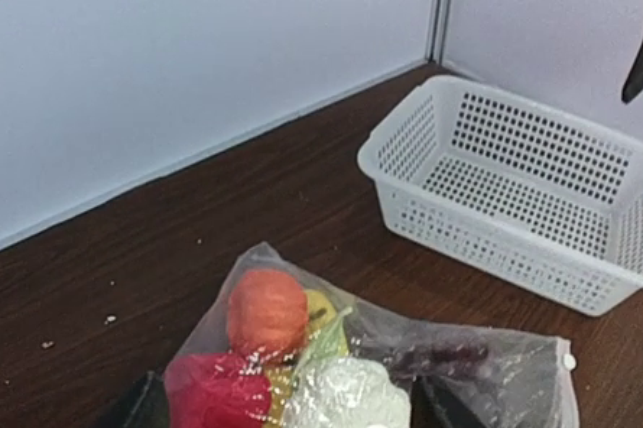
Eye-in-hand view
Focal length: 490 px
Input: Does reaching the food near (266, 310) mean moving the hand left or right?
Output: Going by the photo, left.
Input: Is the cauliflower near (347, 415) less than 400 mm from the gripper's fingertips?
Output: Yes.
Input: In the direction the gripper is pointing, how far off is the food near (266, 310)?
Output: Around 20.8 cm to go.
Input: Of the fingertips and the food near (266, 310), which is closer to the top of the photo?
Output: The food near (266, 310) is nearer the top of the photo than the fingertips.
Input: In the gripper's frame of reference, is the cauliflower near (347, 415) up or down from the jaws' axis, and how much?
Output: Move the gripper 17.9 cm down.
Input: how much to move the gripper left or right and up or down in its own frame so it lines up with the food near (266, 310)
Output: Shift 1.6 cm left and 17.0 cm down.
